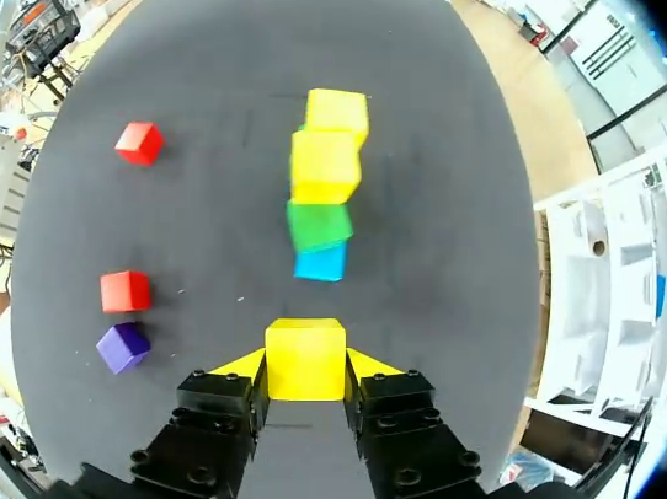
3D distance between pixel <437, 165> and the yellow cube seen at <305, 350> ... 21.5 centimetres
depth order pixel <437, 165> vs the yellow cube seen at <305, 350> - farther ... pixel <437, 165>
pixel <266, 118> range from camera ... 21.5 centimetres
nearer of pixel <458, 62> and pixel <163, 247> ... pixel <163, 247>
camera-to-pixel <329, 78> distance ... 23.4 centimetres
